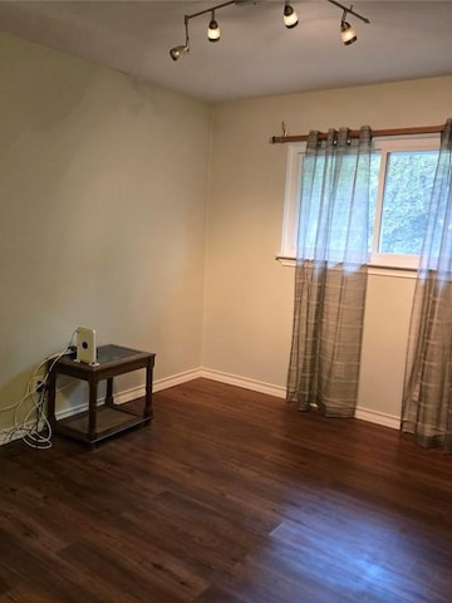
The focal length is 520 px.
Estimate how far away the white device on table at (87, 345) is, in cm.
317.8
